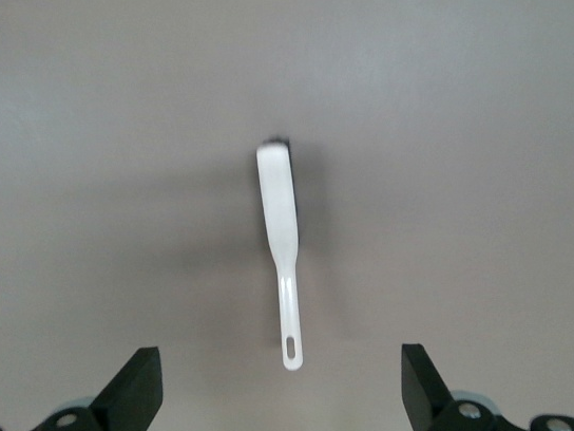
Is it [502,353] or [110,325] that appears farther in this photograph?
[110,325]

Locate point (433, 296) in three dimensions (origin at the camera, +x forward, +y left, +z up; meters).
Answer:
(0.560, -0.203, -0.112)

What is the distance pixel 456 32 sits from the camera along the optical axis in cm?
46.9

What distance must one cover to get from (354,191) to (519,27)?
0.28 metres

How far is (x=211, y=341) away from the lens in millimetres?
608

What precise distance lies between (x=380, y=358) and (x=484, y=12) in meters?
0.48

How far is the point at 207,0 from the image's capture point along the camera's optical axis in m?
0.48

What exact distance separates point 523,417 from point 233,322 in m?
0.46

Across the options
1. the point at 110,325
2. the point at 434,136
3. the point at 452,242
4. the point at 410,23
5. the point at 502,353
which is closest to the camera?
the point at 410,23

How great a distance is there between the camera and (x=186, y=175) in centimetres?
54.4

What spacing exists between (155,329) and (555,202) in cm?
58.0

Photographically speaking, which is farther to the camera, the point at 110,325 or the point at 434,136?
the point at 110,325

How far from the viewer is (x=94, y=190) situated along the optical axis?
0.56 metres

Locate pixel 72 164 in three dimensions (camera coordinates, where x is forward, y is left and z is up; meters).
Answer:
(0.553, 0.285, 0.068)

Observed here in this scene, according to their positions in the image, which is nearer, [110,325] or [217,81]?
[217,81]

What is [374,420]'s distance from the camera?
0.62 metres

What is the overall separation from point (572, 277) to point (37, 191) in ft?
2.42

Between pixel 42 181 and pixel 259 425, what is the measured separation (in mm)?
474

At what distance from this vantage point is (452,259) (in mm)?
544

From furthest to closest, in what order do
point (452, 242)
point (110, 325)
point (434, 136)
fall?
1. point (110, 325)
2. point (452, 242)
3. point (434, 136)

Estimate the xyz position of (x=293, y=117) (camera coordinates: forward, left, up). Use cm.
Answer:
(51.2, -0.9, 12.3)

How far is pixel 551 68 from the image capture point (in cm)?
46.9

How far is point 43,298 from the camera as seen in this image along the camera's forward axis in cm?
61.1
